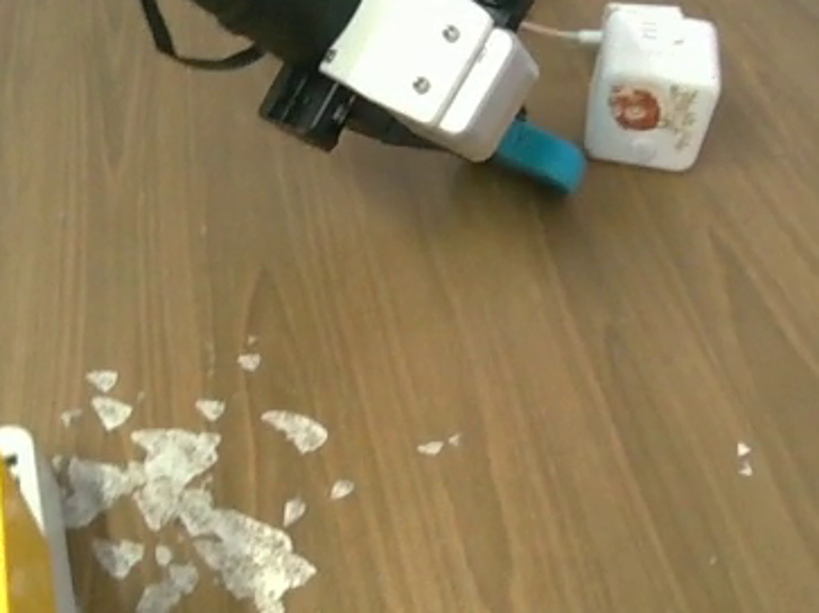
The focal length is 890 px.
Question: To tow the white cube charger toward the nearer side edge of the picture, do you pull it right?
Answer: Yes.

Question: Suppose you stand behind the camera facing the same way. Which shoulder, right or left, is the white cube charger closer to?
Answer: Right.

